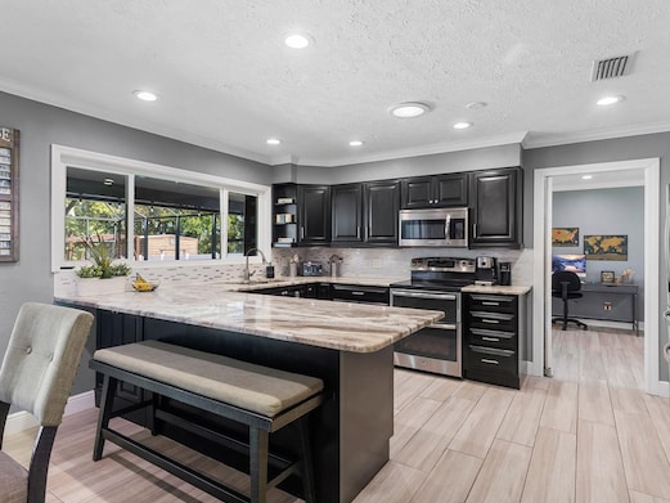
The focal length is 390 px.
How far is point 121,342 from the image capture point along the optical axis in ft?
10.2

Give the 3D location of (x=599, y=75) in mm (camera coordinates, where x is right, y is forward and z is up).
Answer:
(1718, 2528, 1142)

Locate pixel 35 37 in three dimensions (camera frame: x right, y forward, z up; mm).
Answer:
(-1654, 2191, 1180)

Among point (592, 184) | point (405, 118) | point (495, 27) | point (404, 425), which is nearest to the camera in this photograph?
point (495, 27)

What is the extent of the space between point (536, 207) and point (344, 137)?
215cm

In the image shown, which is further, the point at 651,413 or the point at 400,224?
the point at 400,224

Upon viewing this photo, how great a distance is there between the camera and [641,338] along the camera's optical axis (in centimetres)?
574

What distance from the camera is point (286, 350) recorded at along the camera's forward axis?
2.14 meters

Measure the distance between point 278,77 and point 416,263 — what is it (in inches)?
109

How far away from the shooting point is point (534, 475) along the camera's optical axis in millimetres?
2278

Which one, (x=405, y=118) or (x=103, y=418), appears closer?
(x=103, y=418)

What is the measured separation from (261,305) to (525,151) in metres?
3.29

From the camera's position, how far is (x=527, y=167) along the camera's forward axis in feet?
13.7

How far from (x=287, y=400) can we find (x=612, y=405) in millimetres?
3084

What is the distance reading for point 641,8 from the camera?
1841 mm

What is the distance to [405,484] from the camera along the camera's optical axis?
219 centimetres

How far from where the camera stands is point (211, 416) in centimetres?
248

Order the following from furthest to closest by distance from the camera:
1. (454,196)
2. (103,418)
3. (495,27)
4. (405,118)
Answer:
(454,196) → (405,118) → (103,418) → (495,27)

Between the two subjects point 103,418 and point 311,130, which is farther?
point 311,130

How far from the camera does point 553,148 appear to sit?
4038mm

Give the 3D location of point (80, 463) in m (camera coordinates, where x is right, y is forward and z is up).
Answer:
(-1.54, 2.40, -1.28)

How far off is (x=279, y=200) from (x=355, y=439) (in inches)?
142

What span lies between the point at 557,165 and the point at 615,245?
370cm
